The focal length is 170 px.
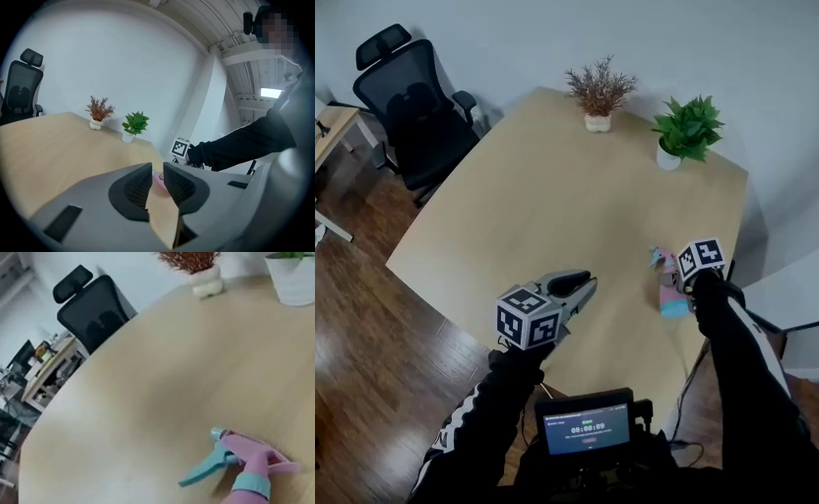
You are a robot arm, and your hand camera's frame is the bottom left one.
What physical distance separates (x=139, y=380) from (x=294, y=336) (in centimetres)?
40.8

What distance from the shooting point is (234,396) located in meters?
0.301

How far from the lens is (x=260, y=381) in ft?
0.961

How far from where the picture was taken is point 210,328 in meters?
0.518

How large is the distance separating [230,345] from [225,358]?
0.156ft

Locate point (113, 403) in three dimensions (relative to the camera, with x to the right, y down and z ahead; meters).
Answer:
(-0.123, 0.066, 0.507)

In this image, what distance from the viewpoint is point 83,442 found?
478mm

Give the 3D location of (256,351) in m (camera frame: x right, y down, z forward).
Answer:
(0.206, -0.070, 0.358)

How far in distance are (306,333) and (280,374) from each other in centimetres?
14.9

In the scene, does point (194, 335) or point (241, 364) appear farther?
point (194, 335)

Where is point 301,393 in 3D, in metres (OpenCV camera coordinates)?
(0.231, 0.008, 0.230)

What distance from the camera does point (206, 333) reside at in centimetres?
50.8

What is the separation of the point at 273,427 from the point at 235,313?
1.327 ft

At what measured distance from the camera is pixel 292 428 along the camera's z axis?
0.197 metres

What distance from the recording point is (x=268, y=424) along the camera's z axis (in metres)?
0.224

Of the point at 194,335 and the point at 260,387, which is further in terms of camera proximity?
the point at 194,335

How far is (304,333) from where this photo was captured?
1.065 feet

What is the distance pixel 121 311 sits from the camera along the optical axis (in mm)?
1860

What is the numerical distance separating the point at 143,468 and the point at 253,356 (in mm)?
320

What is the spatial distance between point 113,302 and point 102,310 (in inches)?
4.94
